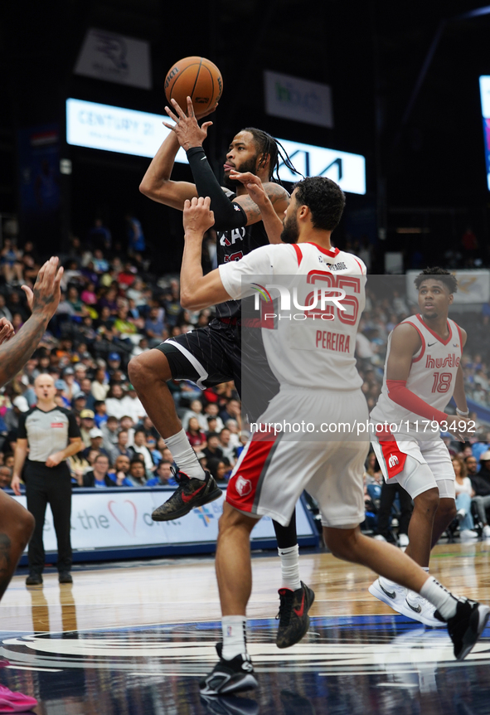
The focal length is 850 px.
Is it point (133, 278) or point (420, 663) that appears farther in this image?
point (133, 278)

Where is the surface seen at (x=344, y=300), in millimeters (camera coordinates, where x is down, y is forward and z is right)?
(-260, 3912, 456)

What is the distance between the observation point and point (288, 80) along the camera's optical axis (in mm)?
24562

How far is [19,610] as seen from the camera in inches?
267

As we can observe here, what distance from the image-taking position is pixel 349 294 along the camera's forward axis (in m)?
3.94

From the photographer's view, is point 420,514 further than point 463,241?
No

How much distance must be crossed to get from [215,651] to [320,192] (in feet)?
7.96

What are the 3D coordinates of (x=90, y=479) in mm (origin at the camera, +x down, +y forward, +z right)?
(1605, 11289, -2038)

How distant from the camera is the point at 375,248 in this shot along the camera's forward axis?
26.2 m

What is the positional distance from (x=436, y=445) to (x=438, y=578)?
93.6 inches

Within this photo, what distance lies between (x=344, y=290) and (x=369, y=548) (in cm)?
119

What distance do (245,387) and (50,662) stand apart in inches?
69.6

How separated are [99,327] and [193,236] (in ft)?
40.7

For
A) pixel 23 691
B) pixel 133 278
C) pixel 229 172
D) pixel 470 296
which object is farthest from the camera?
pixel 470 296

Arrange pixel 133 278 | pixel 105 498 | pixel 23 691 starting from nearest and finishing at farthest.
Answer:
pixel 23 691, pixel 105 498, pixel 133 278

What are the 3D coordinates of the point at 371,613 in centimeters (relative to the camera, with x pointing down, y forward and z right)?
(173, 577, 85)

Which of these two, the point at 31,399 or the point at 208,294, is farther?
the point at 31,399

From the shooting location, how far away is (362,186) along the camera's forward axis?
2636 centimetres

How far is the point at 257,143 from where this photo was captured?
4902 millimetres

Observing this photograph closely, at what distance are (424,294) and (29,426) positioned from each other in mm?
5055

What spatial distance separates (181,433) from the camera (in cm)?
489

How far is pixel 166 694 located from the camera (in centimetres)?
360

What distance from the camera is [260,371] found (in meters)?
4.77
